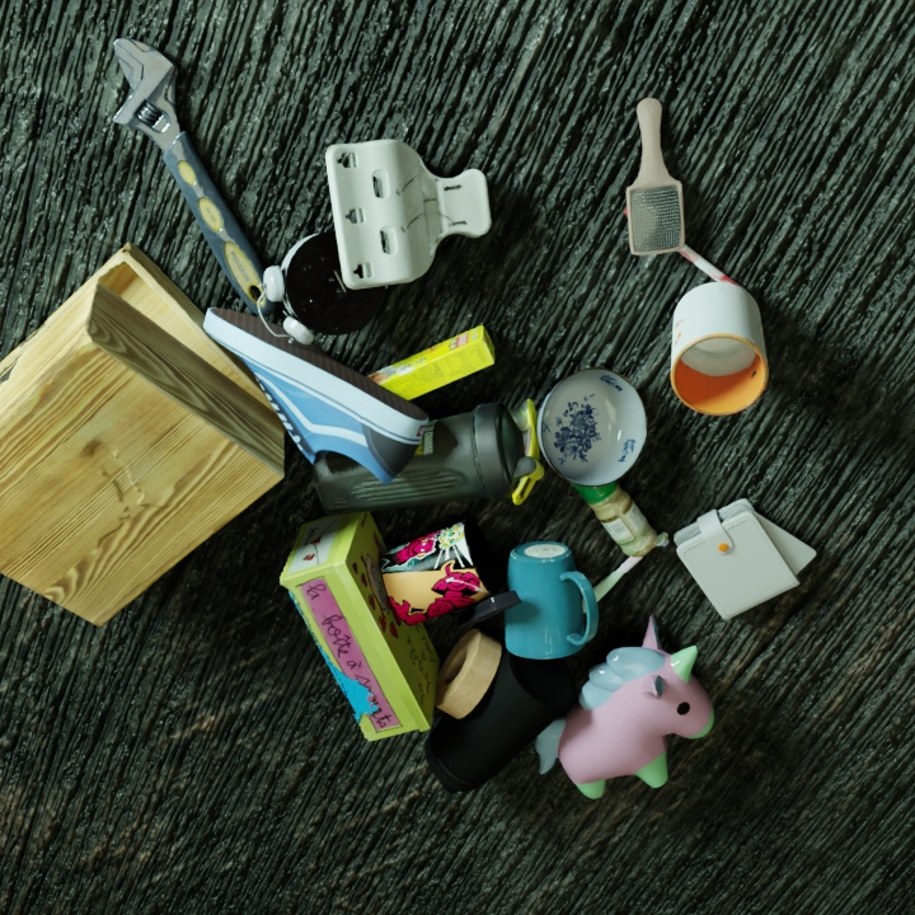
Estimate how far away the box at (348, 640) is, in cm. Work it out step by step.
Opposite edges: (312, 520), (412, 731)
Actual size parallel to the image plane ≈ 24.4 cm
Size in the image = √((412 - 312)² + (731 - 520)²) = 233 px
Focal length ≈ 1170 px
Distance from the camera = focal length · actual size / size in the image = 1170 · 24.4 / 233 = 122.5 cm
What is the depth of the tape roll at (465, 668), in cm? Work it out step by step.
Opposite edges: (489, 636), (444, 712)
Actual size parallel to the image plane ≈ 9.5 cm
Size in the image = √((489 - 444)² + (712 - 636)²) = 88 px
Distance from the camera = focal length · actual size / size in the image = 1170 · 9.5 / 88 = 126.3 cm
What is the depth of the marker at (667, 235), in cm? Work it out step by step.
Opposite edges: (629, 247), (737, 284)
Actual size parallel to the image plane ≈ 10.5 cm
Size in the image = √((737 - 629)² + (284 - 247)²) = 114 px
Distance from the camera = focal length · actual size / size in the image = 1170 · 10.5 / 114 = 107.8 cm
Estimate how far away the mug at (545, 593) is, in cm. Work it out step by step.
Opposite edges: (551, 541), (551, 659)
Actual size parallel to the image plane ≈ 12.1 cm
Size in the image = 659 - 541 = 118 px
Distance from the camera = focal length · actual size / size in the image = 1170 · 12.1 / 118 = 120.0 cm
